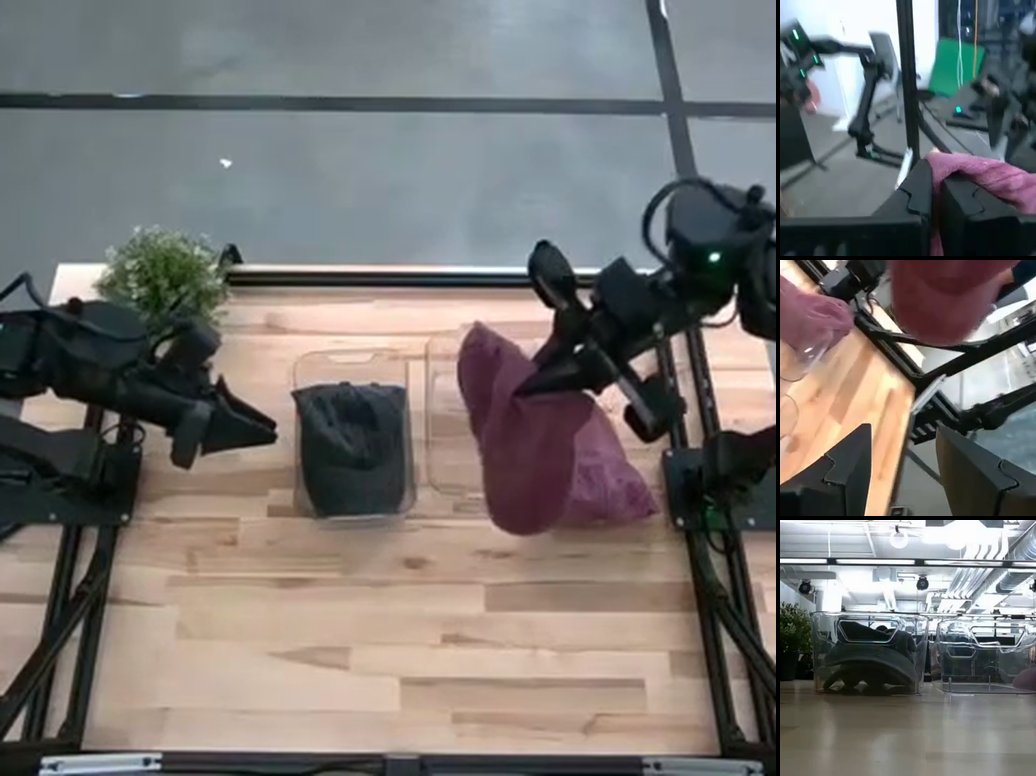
Question: If I'm looking through this camera, how far away is the maroon hat at [804, 305]?
Answer: It's about 20.7 inches away.

Question: If I'm looking through this camera, how far away is the spot at pixel [965, 459]?
Answer: It's about 3.0 inches away.

Question: If I'm looking through this camera, how far away is the spot at pixel [869, 323]?
Answer: It's about 33.0 inches away.

